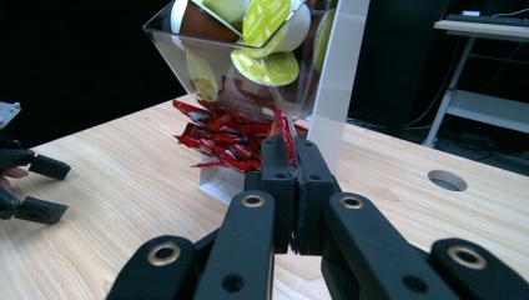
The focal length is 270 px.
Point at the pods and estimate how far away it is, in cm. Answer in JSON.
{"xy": [268, 65], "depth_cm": 19.7}
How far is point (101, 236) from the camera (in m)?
0.290
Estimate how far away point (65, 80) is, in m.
0.820
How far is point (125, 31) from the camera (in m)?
0.899
